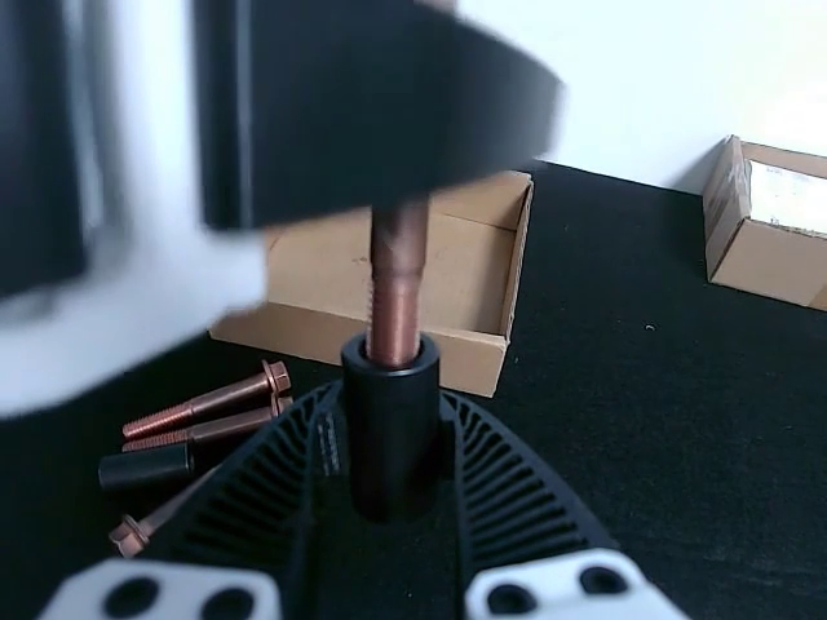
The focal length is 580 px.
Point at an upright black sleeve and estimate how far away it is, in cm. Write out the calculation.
Position in the image: (392, 434)
Opposite edges: (347, 431), (441, 422)
Size in the image = √((441 - 347)² + (431 - 422)²) = 94 px
True size ≈ 2.0 cm
Distance = focal length · true size / size in the image = 580 · 2.0 / 94 = 12.3 cm
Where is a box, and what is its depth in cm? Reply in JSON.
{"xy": [446, 278], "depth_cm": 36.0}
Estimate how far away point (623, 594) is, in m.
0.07
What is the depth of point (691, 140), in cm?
42.8
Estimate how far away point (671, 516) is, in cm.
25.9
